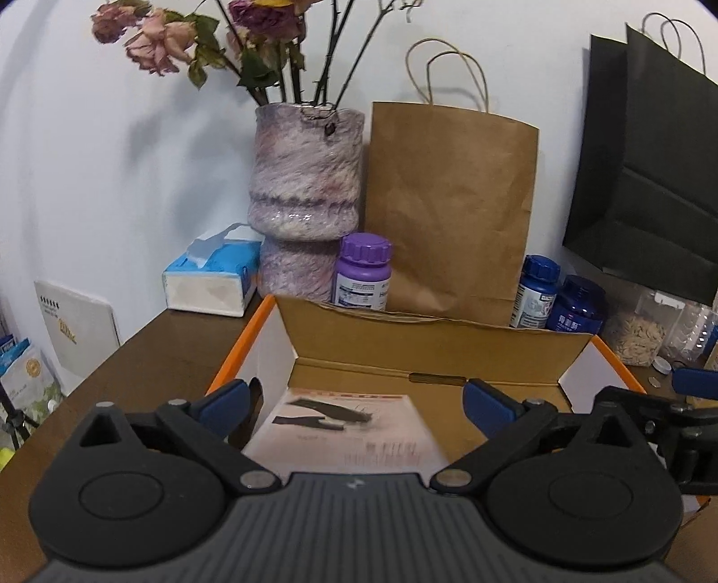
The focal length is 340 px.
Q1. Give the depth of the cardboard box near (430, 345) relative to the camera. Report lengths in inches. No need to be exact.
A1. Roughly 12in from the viewpoint.

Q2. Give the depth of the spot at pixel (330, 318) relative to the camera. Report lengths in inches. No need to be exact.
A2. Roughly 11in from the viewpoint.

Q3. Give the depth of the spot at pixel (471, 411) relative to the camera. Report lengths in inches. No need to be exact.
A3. Roughly 5in from the viewpoint.

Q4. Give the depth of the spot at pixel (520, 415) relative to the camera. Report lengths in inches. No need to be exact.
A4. Roughly 4in from the viewpoint.

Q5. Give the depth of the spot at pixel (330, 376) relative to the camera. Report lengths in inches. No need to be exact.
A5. Roughly 12in from the viewpoint.

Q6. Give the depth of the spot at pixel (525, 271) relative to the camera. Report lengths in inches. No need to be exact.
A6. Roughly 16in from the viewpoint.

